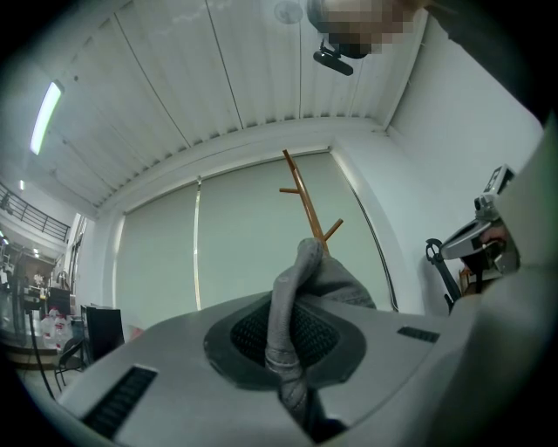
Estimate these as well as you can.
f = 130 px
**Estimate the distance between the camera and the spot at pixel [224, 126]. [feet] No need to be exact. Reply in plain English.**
I'd say 4 feet.

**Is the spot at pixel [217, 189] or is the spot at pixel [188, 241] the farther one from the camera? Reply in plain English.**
My answer is the spot at pixel [217, 189].

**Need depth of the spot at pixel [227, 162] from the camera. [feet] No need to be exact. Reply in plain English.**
Approximately 5 feet.

